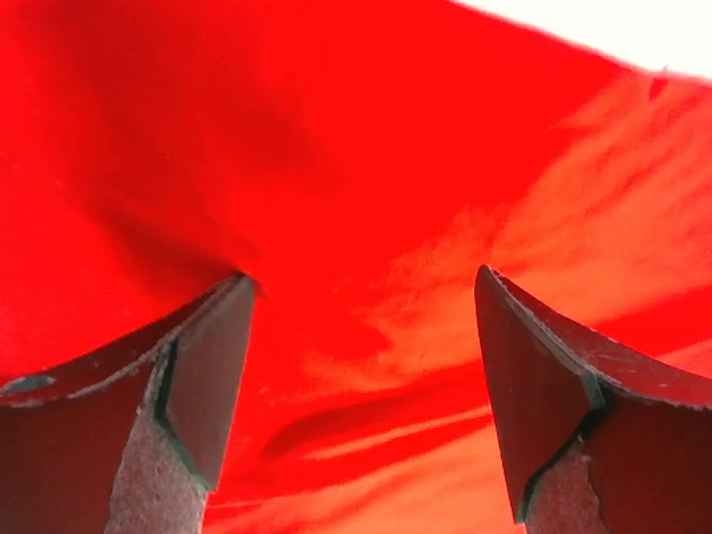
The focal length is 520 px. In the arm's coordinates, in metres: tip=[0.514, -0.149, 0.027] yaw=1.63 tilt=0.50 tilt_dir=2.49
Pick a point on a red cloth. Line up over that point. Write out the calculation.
Red cloth: pixel (174, 109)
Going straight down, the gripper lands at: (350, 264)
Offset right in the image ≈ -0.041 m
Offset up in the image ≈ 0.053 m
Image right, in the arm's axes = (cos(yaw), sin(yaw)) = (cos(1.63), sin(1.63)) = (-0.059, 0.998)
Image up, in the arm's axes = (-sin(yaw), cos(yaw)) = (-0.998, -0.059)
Move = offset right × image right + offset up × image up = -0.041 × (-0.059, 0.998) + 0.053 × (-0.998, -0.059) = (-0.050, -0.044) m
Target = tip + move = (0.514, -0.149) + (-0.050, -0.044) = (0.464, -0.193) m
Distance to move = √((-0.050)² + (-0.044)²) = 0.067 m
Already lined up (within 0.02 m)? 0.067 ≥ 0.02, so no
